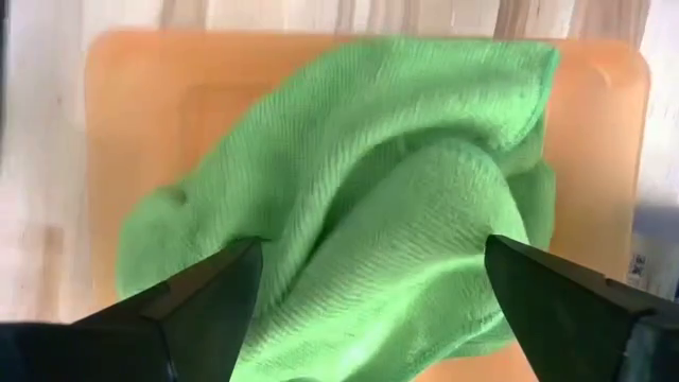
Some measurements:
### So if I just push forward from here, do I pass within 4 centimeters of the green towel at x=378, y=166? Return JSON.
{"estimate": true}

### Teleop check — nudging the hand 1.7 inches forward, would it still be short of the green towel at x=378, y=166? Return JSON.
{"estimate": false}

